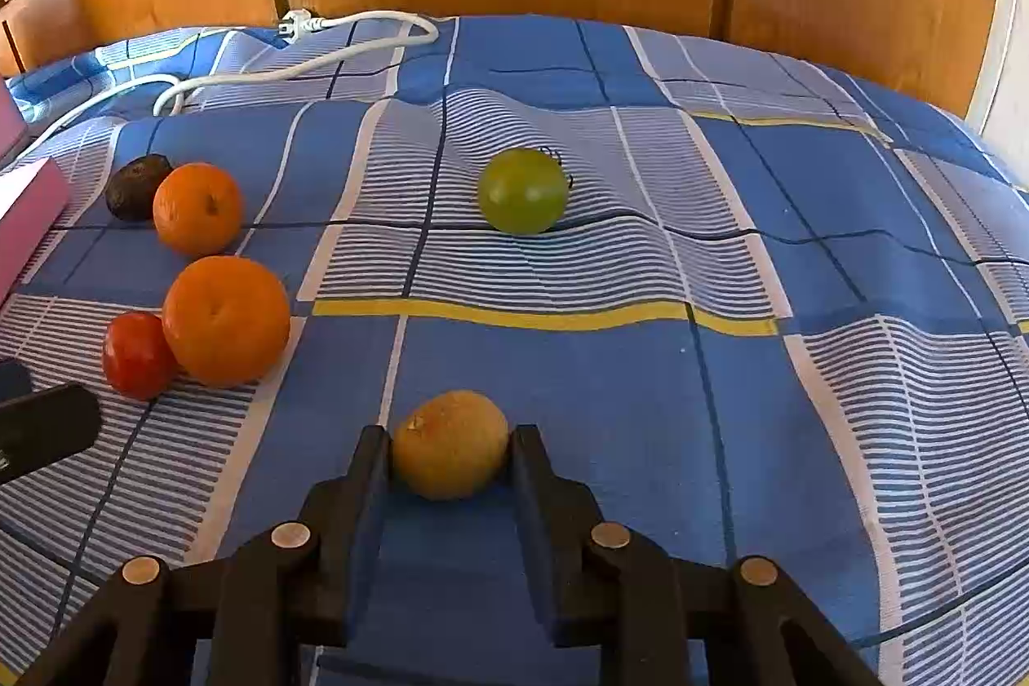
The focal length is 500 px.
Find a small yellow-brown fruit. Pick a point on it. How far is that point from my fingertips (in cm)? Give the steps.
Where the fingertips would meet: pixel (452, 443), depth ≈ 12.9 cm
Small yellow-brown fruit: pixel (450, 442), depth ≈ 10.8 cm
Ahead = object depth - fingertip depth = 10.8 - 12.9 = -2.1 cm
Right of the fingertips ≈ 0.0 cm
Down from the fingertips ≈ -0.6 cm
Total distance = sqrt(ahead^2 + right^2 + down^2) = sqrt((-2.1)^2 + 0.0^2 + (-0.6)^2) = 2.2 cm
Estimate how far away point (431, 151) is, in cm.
22.7
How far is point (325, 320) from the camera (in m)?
0.16
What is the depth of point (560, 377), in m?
0.14
